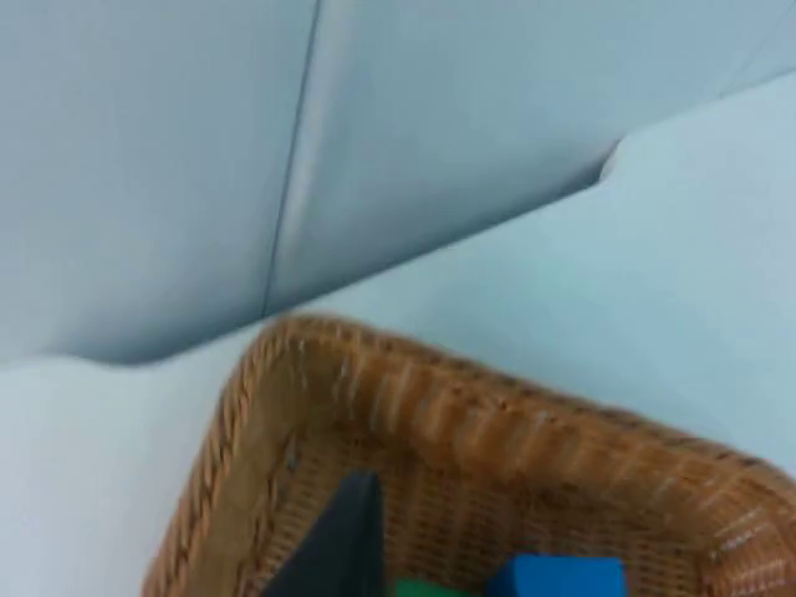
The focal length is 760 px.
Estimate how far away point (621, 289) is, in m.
0.501
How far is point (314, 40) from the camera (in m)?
0.299
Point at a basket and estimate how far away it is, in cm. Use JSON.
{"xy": [412, 399], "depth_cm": 37.7}
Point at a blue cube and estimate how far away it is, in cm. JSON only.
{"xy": [556, 580], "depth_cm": 33.2}
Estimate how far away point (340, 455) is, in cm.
38.7
